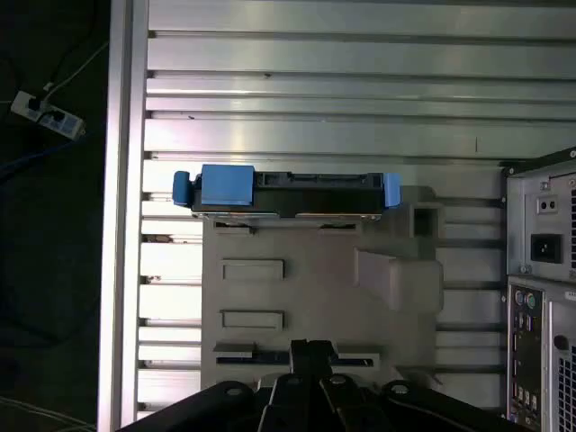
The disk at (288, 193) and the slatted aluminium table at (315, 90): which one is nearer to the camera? The disk is nearer.
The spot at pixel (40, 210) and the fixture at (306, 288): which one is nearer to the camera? The fixture at (306, 288) is nearer.
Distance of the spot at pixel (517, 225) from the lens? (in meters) Roughly 0.328 meters from the viewpoint.
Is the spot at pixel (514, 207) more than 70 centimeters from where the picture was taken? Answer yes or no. no
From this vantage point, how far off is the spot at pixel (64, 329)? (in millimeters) Estimated at 1151 millimeters.
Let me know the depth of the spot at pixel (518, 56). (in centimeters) 34.5 centimeters from the camera.
